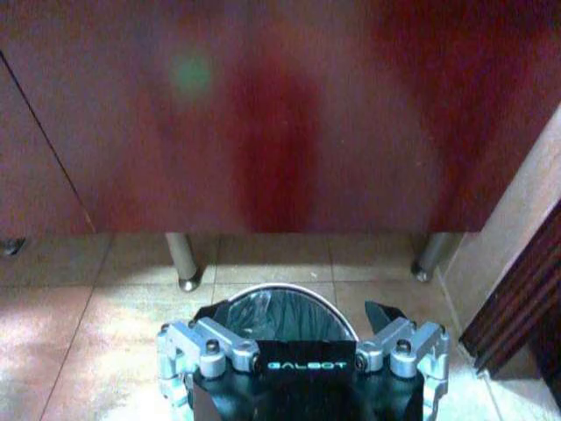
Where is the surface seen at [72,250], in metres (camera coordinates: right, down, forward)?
(-0.593, 0.070, 0.795)

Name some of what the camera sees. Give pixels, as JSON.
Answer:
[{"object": "trash bin", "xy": [280, 309]}]

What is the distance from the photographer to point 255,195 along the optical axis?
500 millimetres

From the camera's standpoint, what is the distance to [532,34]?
359 millimetres

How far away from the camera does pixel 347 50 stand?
14.35 inches

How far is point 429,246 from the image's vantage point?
0.690 metres

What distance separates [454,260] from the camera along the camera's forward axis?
0.685 m

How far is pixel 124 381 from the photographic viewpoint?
0.605 metres

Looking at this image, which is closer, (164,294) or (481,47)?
(481,47)

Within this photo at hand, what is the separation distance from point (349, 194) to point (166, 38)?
332 millimetres

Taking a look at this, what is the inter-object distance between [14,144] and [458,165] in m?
0.698

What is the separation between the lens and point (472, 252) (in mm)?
616

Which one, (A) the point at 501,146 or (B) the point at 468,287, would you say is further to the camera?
(B) the point at 468,287

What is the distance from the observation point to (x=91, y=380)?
0.605 metres

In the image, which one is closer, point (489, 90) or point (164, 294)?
point (489, 90)

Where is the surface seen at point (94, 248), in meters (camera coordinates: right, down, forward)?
(-0.532, 0.067, 0.797)

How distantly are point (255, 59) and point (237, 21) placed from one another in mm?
40

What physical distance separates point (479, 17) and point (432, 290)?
0.521 m
